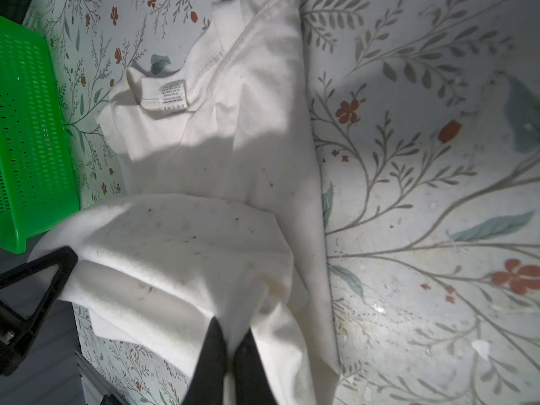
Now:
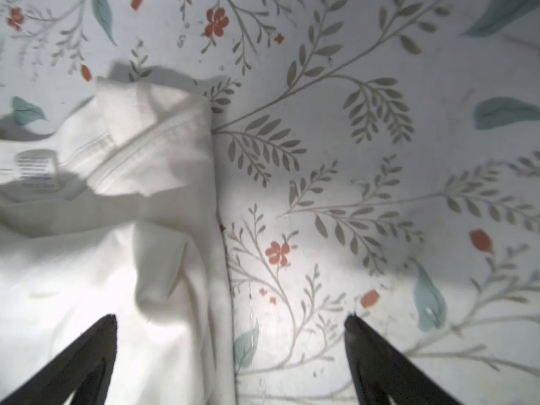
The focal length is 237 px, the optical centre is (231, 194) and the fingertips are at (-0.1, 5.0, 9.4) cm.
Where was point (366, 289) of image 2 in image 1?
[444, 122]
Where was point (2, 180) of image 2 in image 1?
[152, 107]
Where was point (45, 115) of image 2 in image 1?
[170, 60]
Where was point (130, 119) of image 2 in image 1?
[235, 25]
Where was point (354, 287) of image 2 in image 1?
[430, 123]
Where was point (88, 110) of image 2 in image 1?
[206, 36]
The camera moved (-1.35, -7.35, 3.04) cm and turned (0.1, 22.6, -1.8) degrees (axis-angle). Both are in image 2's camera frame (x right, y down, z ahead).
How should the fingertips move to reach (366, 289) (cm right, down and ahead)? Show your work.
Same point in image 1: (444, 122)
Lens distortion: small
Corrected for the turn = (444, 122) rotated by (-0.1, -22.6, 1.8) degrees = (316, 142)
Parallax in y = 142 - 289 = -147 px
Pixels from centre = 142 - 194 = -52 px
Depth = (focal length * move down - pixels from centre * move ahead) / parallax = (237 * (-7.35) - (-52) * 3.04) / (-147) = (-1741.95 - (-158.08)) / (-147) = -1583.87 / (-147) = 10.8 cm
Right of the camera ≈ 6.2 cm
Down from the camera ≈ 4.0 cm
Offset = (right, down, depth) - fingertips = (6.2, 4.0, 10.8) - (-0.1, 5.0, 9.4) = (6.3, -1.0, 1.4) cm
Between the fingers? no
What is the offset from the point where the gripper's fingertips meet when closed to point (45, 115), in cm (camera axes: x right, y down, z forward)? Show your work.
Same point in image 1: (170, 60)
Lens distortion: small, but non-square pixels can throw off triangulation
Estimated depth ≈ 15.7 cm
Right of the camera ≈ -12.3 cm
Down from the camera ≈ -4.9 cm
Offset = (right, down, depth) - fingertips = (-12.3, -4.9, 15.7) - (-0.1, 5.0, 9.4) = (-12.2, -9.9, 6.3) cm
Between the fingers? no
